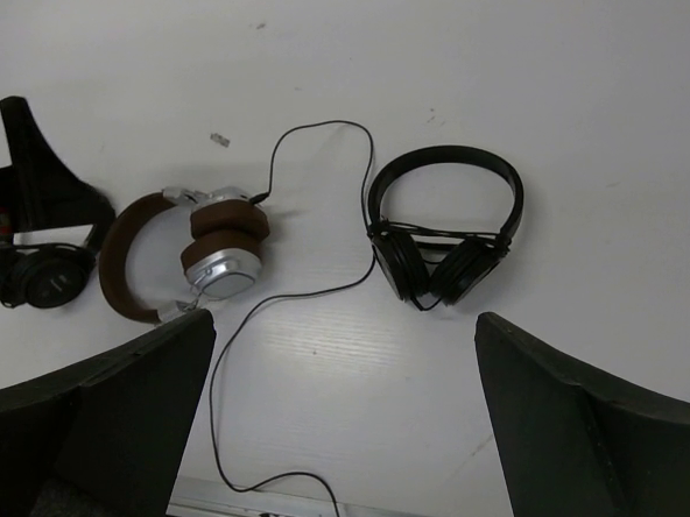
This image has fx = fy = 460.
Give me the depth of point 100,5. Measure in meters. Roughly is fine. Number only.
0.69
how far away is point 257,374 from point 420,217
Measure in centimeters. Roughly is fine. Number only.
24
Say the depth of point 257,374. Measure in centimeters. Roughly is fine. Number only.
48
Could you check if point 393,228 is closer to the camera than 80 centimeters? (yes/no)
Yes.
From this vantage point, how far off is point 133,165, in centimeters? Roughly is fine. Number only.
59
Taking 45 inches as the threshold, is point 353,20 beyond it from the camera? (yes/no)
No.
